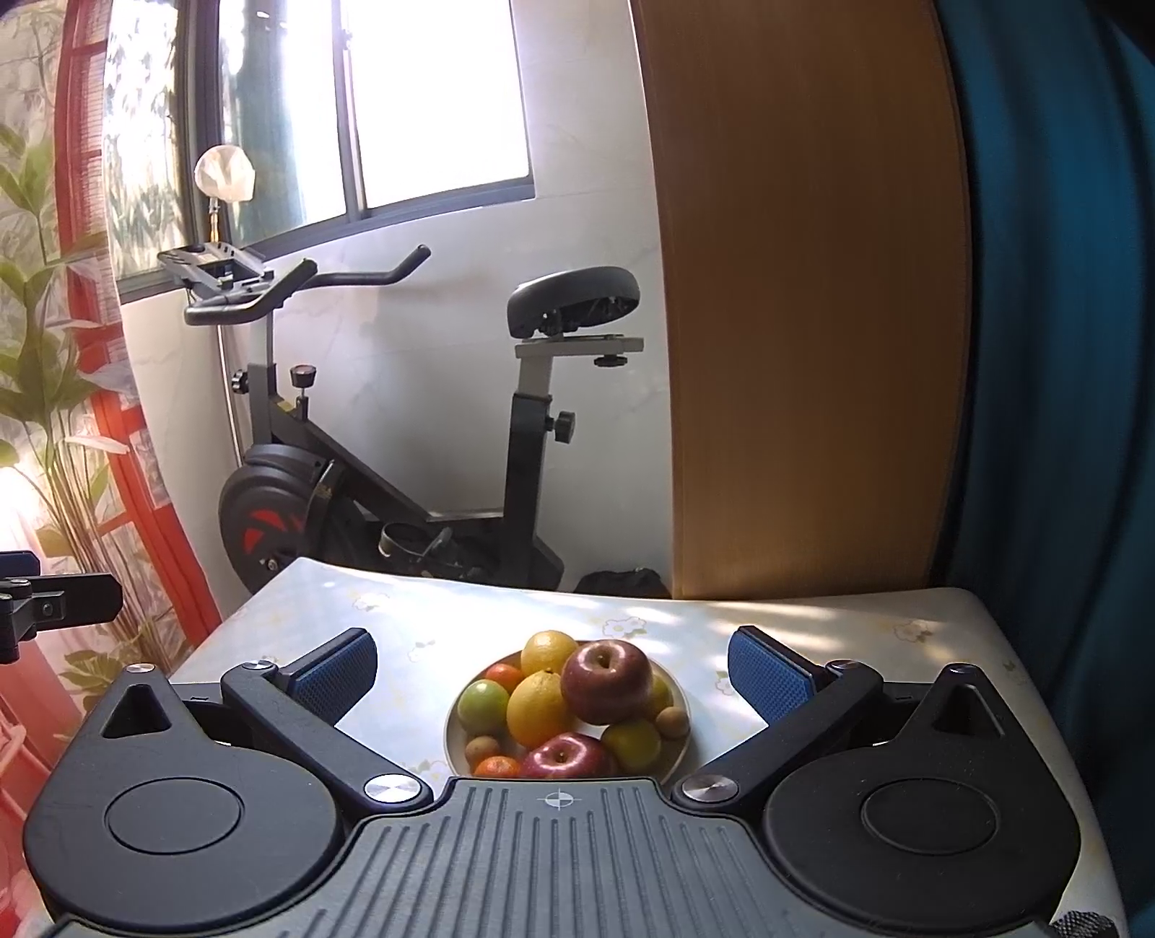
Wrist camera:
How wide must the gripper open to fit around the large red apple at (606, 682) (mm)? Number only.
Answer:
65
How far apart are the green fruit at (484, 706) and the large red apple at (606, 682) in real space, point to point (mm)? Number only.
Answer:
110
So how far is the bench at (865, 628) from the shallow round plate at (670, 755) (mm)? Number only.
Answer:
265
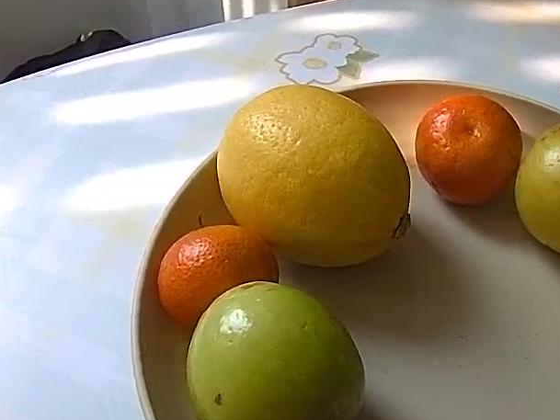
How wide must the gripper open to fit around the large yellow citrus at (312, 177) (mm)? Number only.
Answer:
63
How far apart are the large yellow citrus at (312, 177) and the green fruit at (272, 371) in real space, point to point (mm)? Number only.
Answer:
61
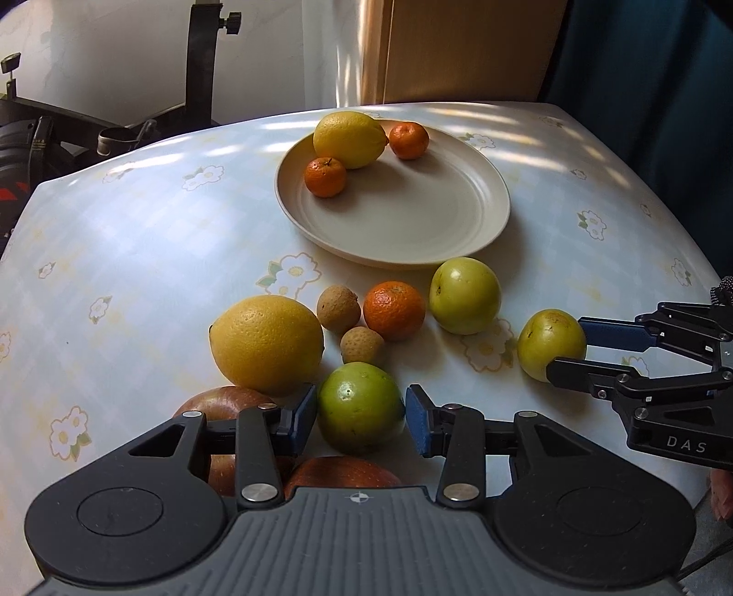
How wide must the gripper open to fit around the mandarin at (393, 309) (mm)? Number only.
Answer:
38
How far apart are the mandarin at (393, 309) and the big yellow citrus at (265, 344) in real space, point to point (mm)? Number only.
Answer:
77
